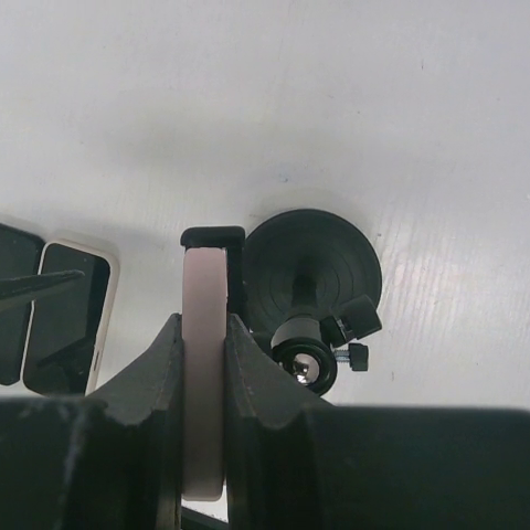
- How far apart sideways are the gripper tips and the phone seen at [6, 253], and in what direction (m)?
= left by 0.191
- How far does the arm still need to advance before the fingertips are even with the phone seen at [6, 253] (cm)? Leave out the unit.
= 18.8
